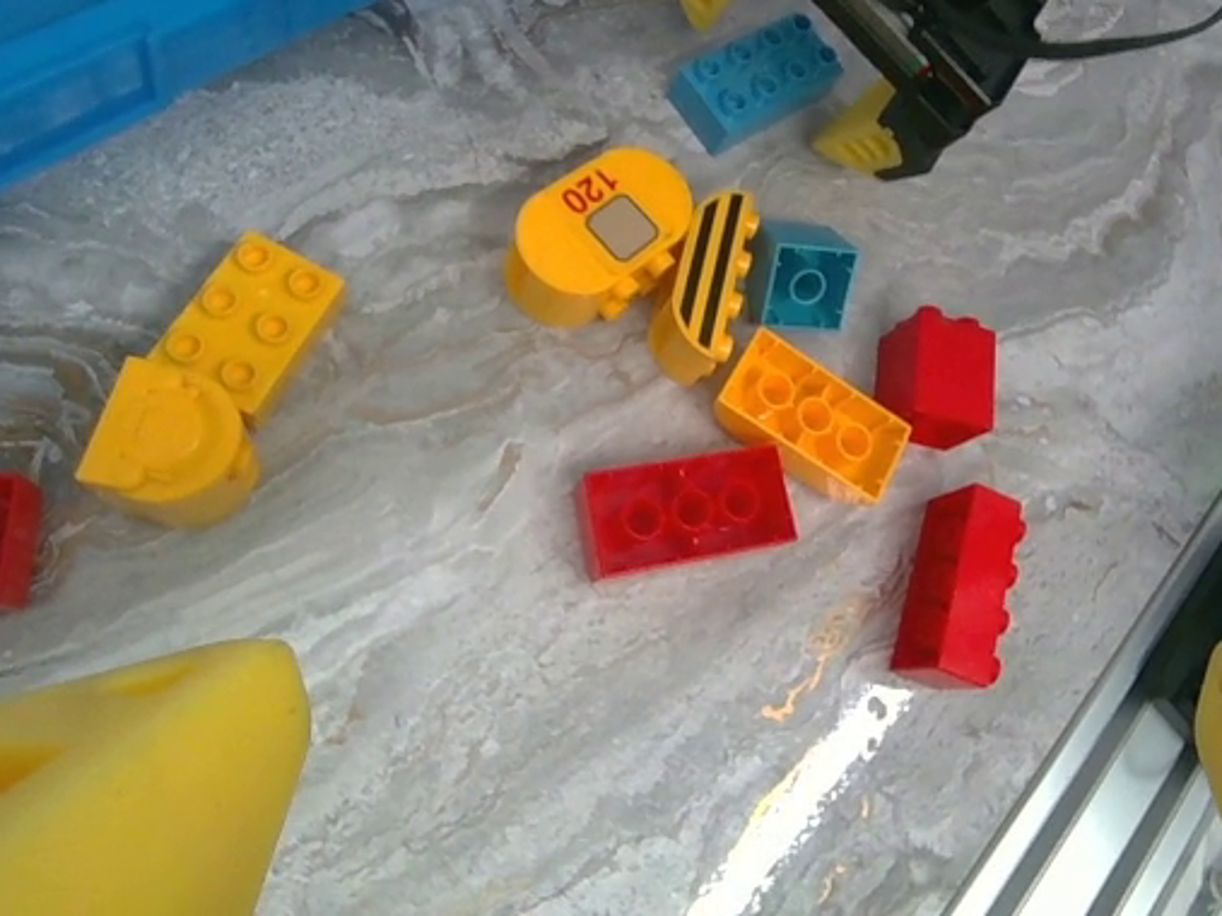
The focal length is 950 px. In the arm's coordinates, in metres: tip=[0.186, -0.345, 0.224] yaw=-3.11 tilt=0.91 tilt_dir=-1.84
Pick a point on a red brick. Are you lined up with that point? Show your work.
Red brick: pixel (690, 509)
Where the gripper would land if lowered vertically: (501, 731)
Gap right in the image: about 0.049 m
Gap up in the image: about 0.063 m
Image right, in the arm's axes = (cos(yaw), sin(yaw)) = (cos(-3.11), sin(-3.11)) = (-1.000, -0.032)
Image up, in the arm's axes = (-sin(yaw), cos(yaw)) = (0.032, -1.000)
Move = gap right * image right + gap up * image up = 0.049 * (-1.000, -0.032) + 0.063 * (0.032, -1.000) = (-0.047, -0.065) m
Target = tip + move = (0.186, -0.345) + (-0.047, -0.065) = (0.139, -0.410) m
Length of the move = sqrt((-0.047)^2 + (-0.065)^2) = 0.080 m
Lined up (within 0.02 m)? 0.080 >= 0.02, so no
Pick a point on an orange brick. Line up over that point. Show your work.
Orange brick: pixel (811, 413)
Where the gripper would land if lowered vertically: (501, 731)
Gap right in the image: about 0.090 m
Gap up in the image: about 0.099 m
Image right, in the arm's axes = (cos(yaw), sin(yaw)) = (cos(-3.11), sin(-3.11)) = (-1.000, -0.032)
Image up, in the arm's axes = (-sin(yaw), cos(yaw)) = (0.032, -1.000)
Move = gap right * image right + gap up * image up = 0.090 * (-1.000, -0.032) + 0.099 * (0.032, -1.000) = (-0.087, -0.102) m
Target = tip + move = (0.186, -0.345) + (-0.087, -0.102) = (0.099, -0.447) m
Length of the move = sqrt((-0.087)^2 + (-0.102)^2) = 0.134 m
Lined up before the move (within 0.02 m)? 0.134 >= 0.02, so no
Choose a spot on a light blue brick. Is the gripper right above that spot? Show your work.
Light blue brick: pixel (755, 80)
Where the gripper would land if lowered vertically: (501, 731)
Gap right in the image: about 0.069 m
Gap up in the image: about 0.227 m
Image right, in the arm's axes = (cos(yaw), sin(yaw)) = (cos(-3.11), sin(-3.11)) = (-1.000, -0.032)
Image up, in the arm's axes = (-sin(yaw), cos(yaw)) = (0.032, -1.000)
Move = gap right * image right + gap up * image up = 0.069 * (-1.000, -0.032) + 0.227 * (0.032, -1.000) = (-0.062, -0.229) m
Target = tip + move = (0.186, -0.345) + (-0.062, -0.229) = (0.124, -0.574) m
Length of the move = sqrt((-0.062)^2 + (-0.229)^2) = 0.237 m
Lined up (within 0.02 m)? 0.237 >= 0.02, so no
